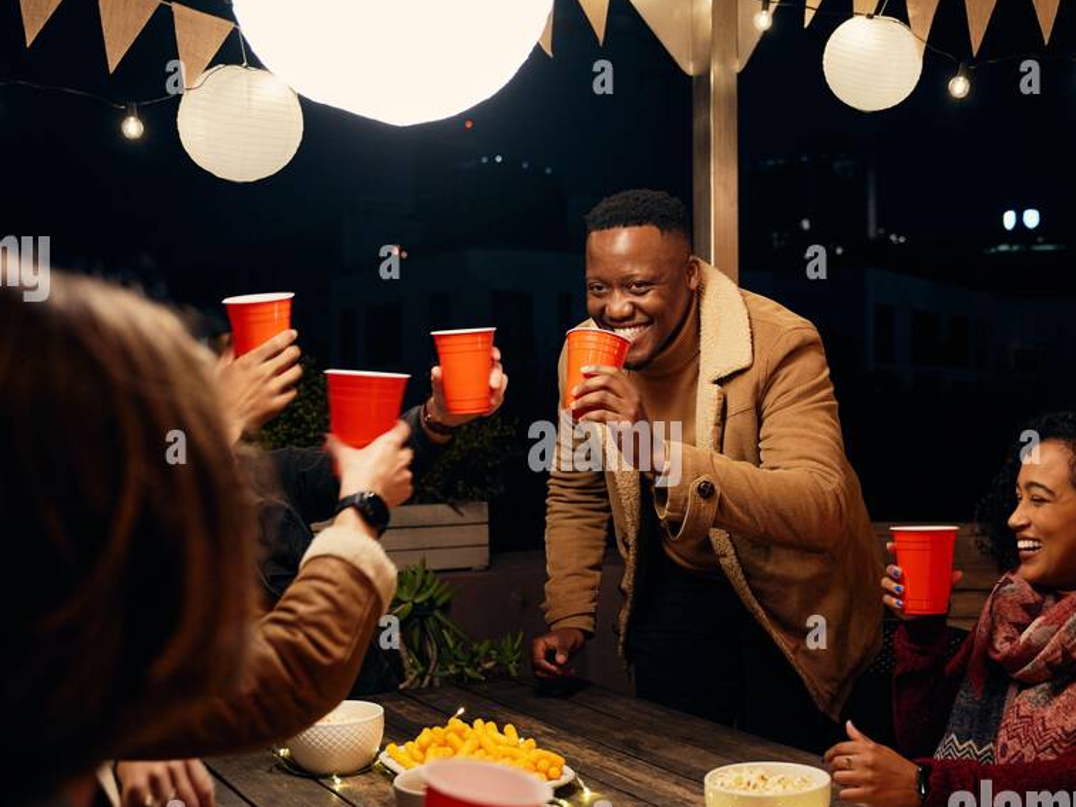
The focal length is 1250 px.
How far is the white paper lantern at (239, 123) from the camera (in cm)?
317.2
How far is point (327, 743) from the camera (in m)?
2.291
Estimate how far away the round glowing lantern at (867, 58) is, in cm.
349.4
